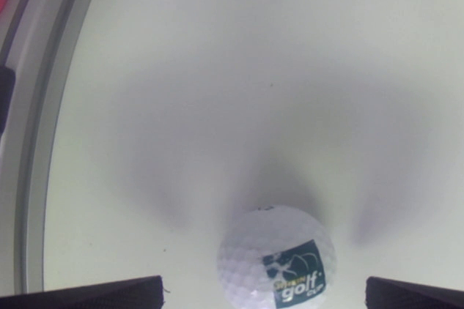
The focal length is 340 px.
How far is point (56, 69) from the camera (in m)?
0.150
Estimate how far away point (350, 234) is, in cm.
14.1
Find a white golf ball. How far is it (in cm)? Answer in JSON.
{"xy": [276, 260], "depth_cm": 10.1}
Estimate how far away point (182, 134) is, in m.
0.151
